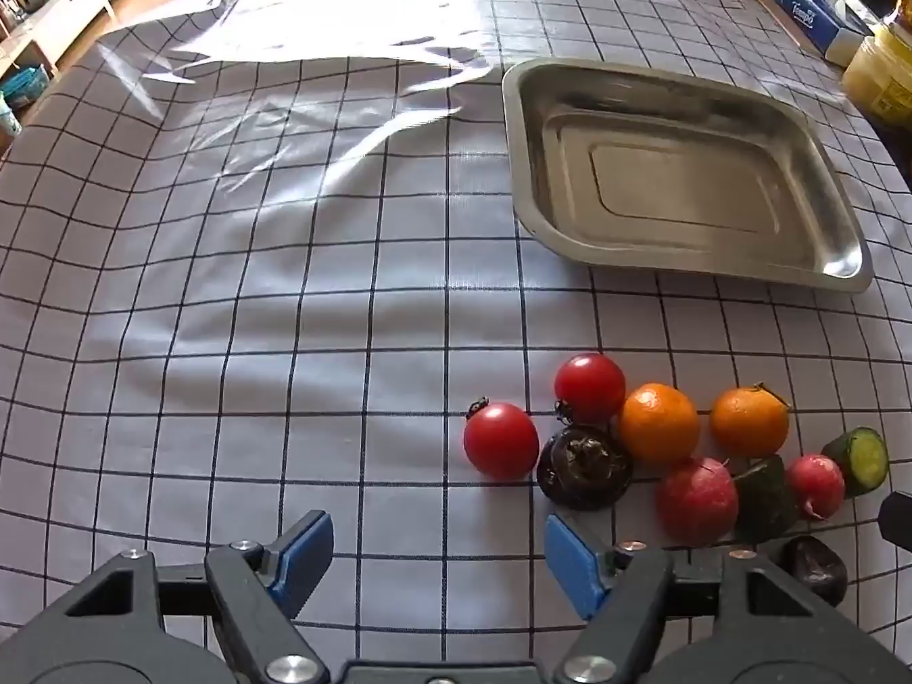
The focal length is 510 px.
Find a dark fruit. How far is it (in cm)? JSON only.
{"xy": [583, 470], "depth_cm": 21.9}
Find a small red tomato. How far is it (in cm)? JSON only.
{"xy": [500, 442], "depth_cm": 22.1}
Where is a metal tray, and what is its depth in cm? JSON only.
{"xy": [632, 168], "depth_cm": 30.0}
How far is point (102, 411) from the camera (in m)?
0.261
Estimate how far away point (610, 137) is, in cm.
31.0
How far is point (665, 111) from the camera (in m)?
0.308
